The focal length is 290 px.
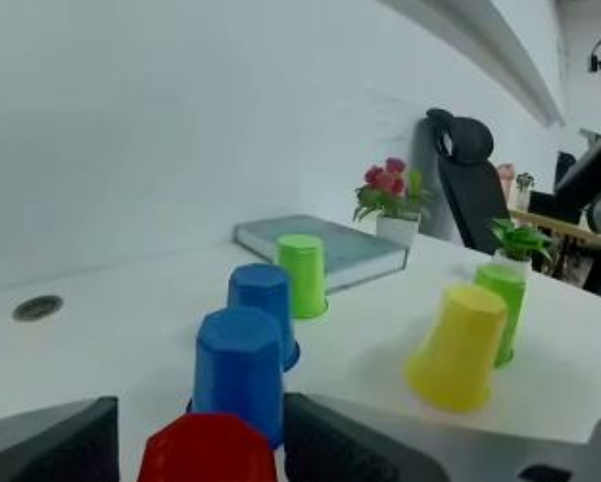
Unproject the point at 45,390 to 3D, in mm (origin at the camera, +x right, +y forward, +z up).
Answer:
(-198, 155, -124)

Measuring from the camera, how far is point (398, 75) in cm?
78.5

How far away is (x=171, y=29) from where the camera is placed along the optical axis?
0.376m

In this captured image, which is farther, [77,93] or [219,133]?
[219,133]

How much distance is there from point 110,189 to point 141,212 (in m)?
0.062

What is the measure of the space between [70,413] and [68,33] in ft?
1.583

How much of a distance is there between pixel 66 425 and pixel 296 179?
59.4 centimetres

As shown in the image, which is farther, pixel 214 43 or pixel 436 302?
pixel 214 43

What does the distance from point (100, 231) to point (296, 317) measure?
322 mm

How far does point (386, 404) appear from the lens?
0.683ft

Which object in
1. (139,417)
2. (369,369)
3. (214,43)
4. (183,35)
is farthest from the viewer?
(214,43)

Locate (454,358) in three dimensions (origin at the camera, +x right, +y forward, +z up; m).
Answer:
(0.114, 0.202, -0.081)

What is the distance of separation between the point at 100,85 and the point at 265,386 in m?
0.443

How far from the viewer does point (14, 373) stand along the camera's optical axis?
0.159m

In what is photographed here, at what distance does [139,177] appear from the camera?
0.397 metres

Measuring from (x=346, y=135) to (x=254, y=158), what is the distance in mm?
264

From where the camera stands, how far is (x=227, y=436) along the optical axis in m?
0.076

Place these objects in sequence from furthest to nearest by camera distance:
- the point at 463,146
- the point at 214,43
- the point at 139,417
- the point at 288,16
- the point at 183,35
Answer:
the point at 463,146
the point at 288,16
the point at 214,43
the point at 183,35
the point at 139,417

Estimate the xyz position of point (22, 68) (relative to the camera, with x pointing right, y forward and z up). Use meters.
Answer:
(-0.352, 0.243, 0.253)

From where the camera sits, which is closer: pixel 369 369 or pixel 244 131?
pixel 369 369

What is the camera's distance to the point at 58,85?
0.285 meters

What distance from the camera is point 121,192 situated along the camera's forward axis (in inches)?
15.09

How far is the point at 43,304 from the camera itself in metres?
0.266
